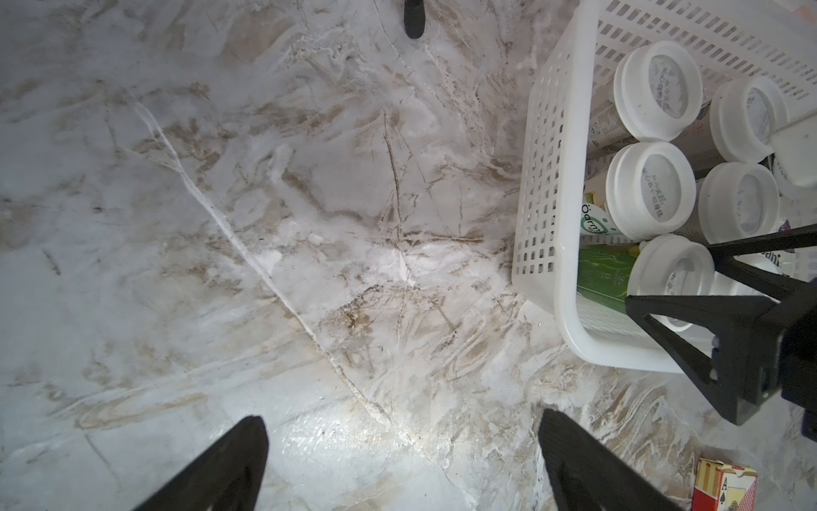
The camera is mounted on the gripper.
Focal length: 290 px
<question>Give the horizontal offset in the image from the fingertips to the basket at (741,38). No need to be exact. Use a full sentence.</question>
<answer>The left-right offset of the basket with respect to the end effector is 271 mm right.</answer>
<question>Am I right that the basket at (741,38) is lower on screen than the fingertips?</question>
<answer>No.</answer>
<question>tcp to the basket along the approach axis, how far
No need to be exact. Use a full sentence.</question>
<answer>The approach-axis offset between the TCP and the basket is 220 mm.</answer>
